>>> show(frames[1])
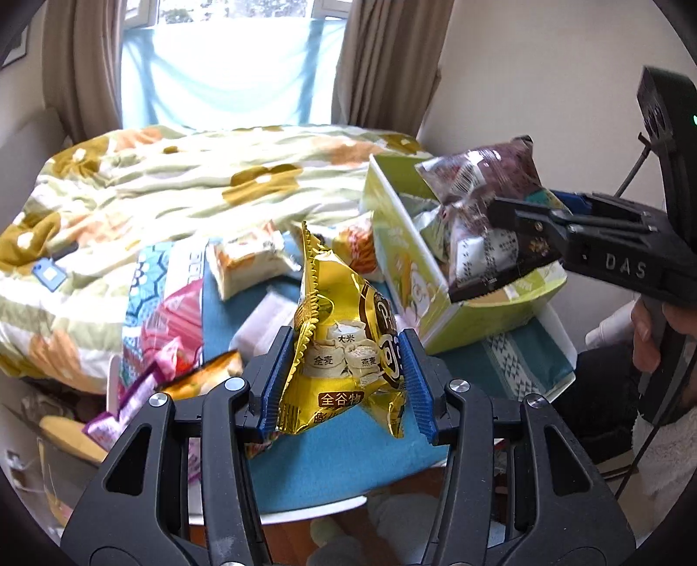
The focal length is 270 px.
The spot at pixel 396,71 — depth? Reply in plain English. Estimated at 48.6 inches.
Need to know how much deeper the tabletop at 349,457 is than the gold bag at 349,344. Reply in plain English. Roughly 5.4 inches farther from the camera.
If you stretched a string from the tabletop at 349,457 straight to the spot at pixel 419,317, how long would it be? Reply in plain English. The distance is about 7.3 inches.
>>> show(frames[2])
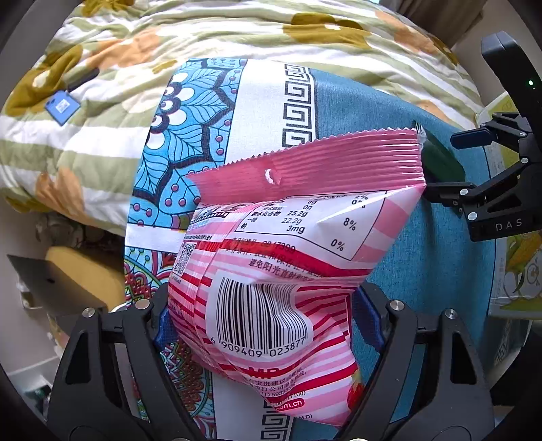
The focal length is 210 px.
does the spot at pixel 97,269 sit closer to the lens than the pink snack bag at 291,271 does No
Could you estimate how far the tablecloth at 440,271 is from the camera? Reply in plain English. It's 5.3 inches away.
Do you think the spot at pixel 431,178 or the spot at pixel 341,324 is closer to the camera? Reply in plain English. It's the spot at pixel 341,324.
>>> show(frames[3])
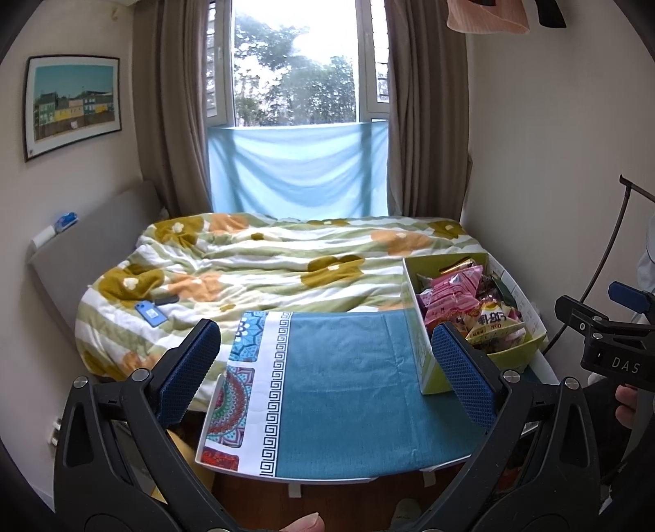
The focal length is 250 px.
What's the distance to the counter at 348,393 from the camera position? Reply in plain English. About 16.5 inches.
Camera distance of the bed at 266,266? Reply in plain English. The bed at 266,266 sits about 44.5 inches away.
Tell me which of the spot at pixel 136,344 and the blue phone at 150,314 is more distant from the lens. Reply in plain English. The blue phone at 150,314, I'd say.
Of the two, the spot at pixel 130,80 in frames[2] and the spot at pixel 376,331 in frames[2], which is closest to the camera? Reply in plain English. The spot at pixel 376,331 in frames[2], it seems.
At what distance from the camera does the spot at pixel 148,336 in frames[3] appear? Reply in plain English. Somewhere near 28.4 inches.
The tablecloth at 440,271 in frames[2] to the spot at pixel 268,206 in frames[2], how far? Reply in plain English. They're about 6.8 inches apart.
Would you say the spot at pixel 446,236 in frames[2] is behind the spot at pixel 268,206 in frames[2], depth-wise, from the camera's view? Yes
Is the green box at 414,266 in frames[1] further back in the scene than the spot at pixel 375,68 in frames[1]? No
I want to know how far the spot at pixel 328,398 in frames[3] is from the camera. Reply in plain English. 16.2 inches from the camera.
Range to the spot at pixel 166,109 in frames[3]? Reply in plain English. It's roughly 45.3 inches from the lens.
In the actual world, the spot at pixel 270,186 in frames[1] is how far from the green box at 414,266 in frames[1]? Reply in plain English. Around 25.2 inches, point to point.
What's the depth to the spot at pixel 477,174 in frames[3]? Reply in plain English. I'd estimate 54.3 inches.
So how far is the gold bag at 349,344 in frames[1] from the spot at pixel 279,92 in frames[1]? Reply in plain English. They're about 62.6 inches apart.
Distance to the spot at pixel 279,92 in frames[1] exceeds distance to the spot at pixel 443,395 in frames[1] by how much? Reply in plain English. That's about 46.6 inches.
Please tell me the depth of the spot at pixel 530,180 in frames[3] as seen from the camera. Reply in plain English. That's 34.6 inches.
